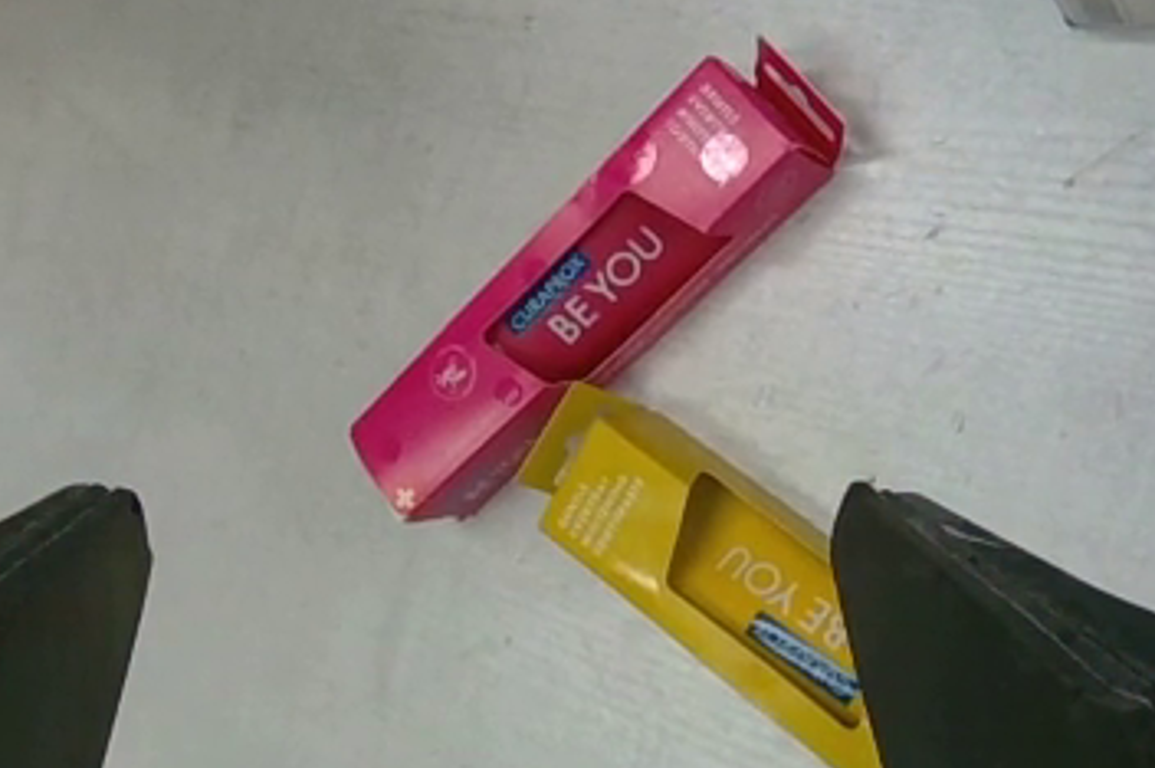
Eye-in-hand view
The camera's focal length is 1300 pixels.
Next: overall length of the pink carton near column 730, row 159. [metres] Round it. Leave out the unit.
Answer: 0.17
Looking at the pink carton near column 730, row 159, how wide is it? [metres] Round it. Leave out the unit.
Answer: 0.04
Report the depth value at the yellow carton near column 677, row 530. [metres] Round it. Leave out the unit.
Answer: 0.35
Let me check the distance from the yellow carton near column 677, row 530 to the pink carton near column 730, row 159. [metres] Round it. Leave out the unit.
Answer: 0.10
